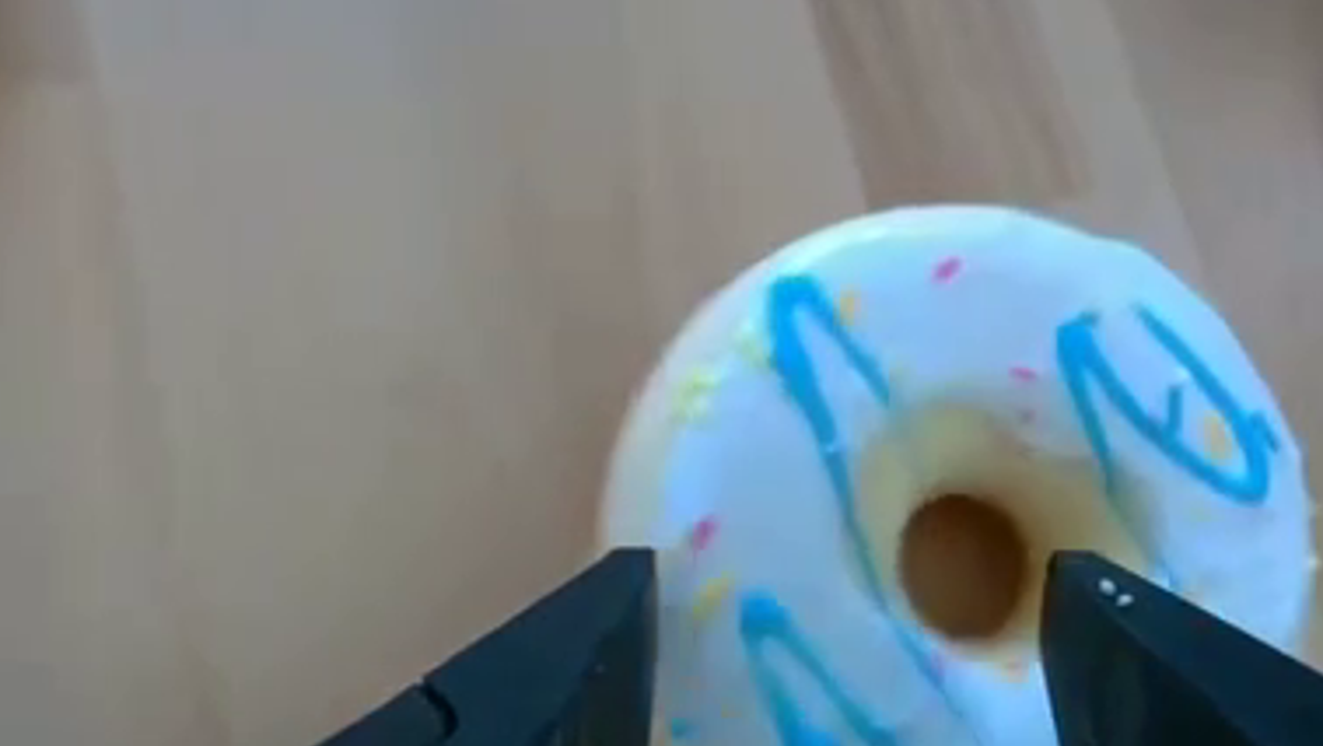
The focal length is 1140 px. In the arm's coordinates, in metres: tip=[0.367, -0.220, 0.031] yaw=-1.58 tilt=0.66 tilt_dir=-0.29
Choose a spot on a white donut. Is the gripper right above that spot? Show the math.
White donut: pixel (957, 355)
Going straight down, the gripper lands at: (835, 604)
Error right in the picture ≈ 0.012 m
Error up in the picture ≈ 0.025 m
Picture right, in the arm's axes = (cos(yaw), sin(yaw)) = (cos(-1.58), sin(-1.58)) = (-0.009, -1.000)
Picture up, in the arm's axes = (-sin(yaw), cos(yaw)) = (1.000, -0.009)
Move = error right × picture right + error up × picture up = 0.012 × (-0.009, -1.000) + 0.025 × (1.000, -0.009) = (0.025, -0.012) m
Target = tip + move = (0.367, -0.220) + (0.025, -0.012) = (0.392, -0.232) m
Distance to move = √(0.025² + (-0.012)²) = 0.028 m
Lined up (within 0.02 m)? 0.028 ≥ 0.02, so no
